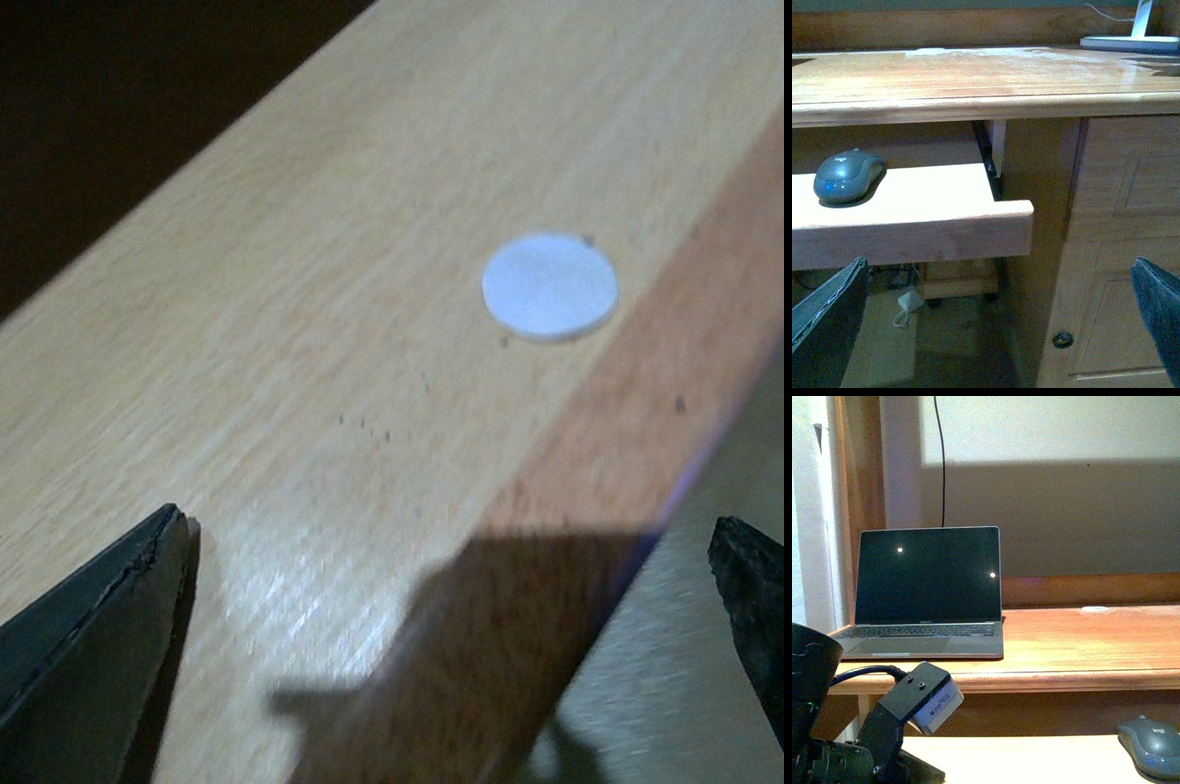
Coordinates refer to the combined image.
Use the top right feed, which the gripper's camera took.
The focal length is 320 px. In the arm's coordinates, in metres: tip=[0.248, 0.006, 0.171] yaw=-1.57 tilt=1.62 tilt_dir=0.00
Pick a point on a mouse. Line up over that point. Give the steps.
Mouse: pixel (847, 174)
Spot straight below the gripper: (995, 315)
Gap right in the picture ≈ -0.119 m
Gap up in the picture ≈ 0.184 m
Picture right, in the arm's axes = (cos(yaw), sin(yaw)) = (cos(-1.57), sin(-1.57)) = (0.001, -1.000)
Picture up, in the arm's axes = (-sin(yaw), cos(yaw)) = (1.000, 0.001)
Move = gap right × picture right + gap up × picture up = -0.119 × (0.001, -1.000) + 0.184 × (1.000, 0.001) = (0.184, 0.119) m
Target = tip + move = (0.248, 0.006) + (0.184, 0.119) = (0.432, 0.125) m
Distance to move = √(0.184² + 0.119²) = 0.219 m
Lined up before the move (within 0.02 m)? 0.219 ≥ 0.02, so no
